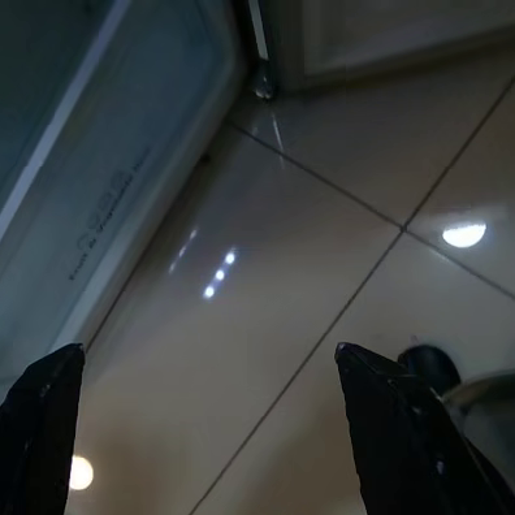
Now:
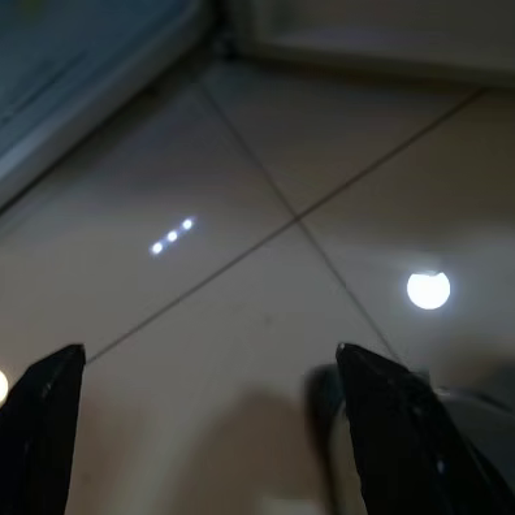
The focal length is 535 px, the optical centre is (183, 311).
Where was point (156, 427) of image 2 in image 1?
[338, 483]
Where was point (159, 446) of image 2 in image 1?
[349, 502]
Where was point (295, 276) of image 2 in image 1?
[422, 285]
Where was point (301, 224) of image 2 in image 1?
[408, 231]
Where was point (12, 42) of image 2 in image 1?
[90, 171]
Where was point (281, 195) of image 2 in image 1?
[376, 211]
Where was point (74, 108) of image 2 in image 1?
[147, 205]
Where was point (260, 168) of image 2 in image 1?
[344, 192]
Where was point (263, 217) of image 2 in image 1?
[366, 239]
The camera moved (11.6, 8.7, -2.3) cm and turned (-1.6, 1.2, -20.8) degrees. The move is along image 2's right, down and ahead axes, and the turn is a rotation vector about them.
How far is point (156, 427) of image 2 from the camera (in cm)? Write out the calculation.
Same point in image 1: (338, 483)
Lens distortion: small
Without the rotation = (338, 483) rotated by (1.6, -1.2, 20.8) degrees = (257, 507)
Parallax in x = 257 − 156 = 101 px
Pixels from centre = 257 − 183 = 74 px
Depth = (focal length × move right − pixels from centre × move ahead) / parallax = (535 × 11.6 − 74 × (-2.3)) / 101 = (6206 − (-170.2)) / 101 = 6376.2 / 101 = 63.1 cm
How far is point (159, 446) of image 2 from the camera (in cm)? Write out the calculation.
Same point in image 1: (349, 502)
Lens distortion: small
Without the rotation = (349, 502) rotated by (1.6, -1.2, 20.8) degrees = (261, 528)
Parallax in x = 261 − 159 = 102 px
Pixels from centre = 261 − 183 = 78 px
Depth = (focal length × move right − pixels from centre × move ahead) / parallax = (535 × 11.6 − 78 × (-2.3)) / 102 = (6206 − (-179.4)) / 102 = 6385.4 / 102 = 62.6 cm
